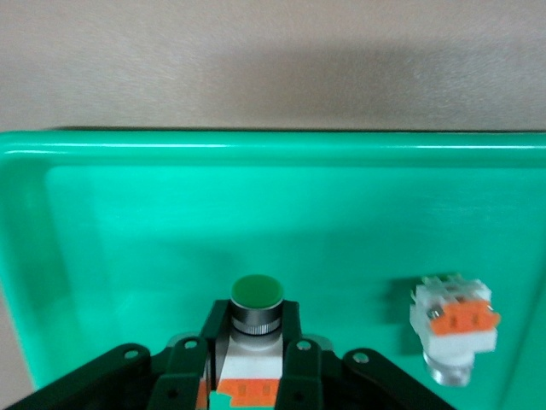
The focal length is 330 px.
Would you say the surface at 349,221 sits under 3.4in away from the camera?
no
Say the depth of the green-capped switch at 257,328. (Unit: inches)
5.9
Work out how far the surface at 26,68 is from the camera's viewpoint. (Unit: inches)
6.3
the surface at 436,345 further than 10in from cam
no
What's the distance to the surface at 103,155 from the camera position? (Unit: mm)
155
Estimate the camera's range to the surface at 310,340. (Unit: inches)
4.9
